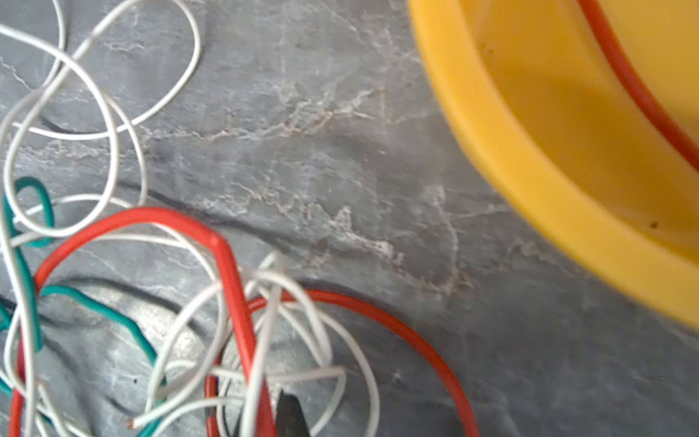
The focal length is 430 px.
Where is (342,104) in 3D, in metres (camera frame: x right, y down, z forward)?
(-0.003, -0.031, 0.123)

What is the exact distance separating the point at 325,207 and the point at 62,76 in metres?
0.10

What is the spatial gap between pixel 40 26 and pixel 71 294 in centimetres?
9.1

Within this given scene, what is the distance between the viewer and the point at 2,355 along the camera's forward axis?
0.13m

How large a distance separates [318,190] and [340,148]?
0.01 m

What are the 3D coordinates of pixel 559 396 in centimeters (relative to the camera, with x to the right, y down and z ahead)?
(4.9, 4.0, 12.0)

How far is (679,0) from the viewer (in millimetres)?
112

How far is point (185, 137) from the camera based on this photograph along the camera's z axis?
4.99 inches

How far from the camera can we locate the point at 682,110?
113 millimetres

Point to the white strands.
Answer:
(60, 64)

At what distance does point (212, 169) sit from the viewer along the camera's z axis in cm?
12.6

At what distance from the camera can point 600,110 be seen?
113 millimetres

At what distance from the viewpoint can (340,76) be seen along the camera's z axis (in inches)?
4.83

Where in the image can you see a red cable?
[227,272]

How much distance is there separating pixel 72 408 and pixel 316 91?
0.12m

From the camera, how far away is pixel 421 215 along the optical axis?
122mm
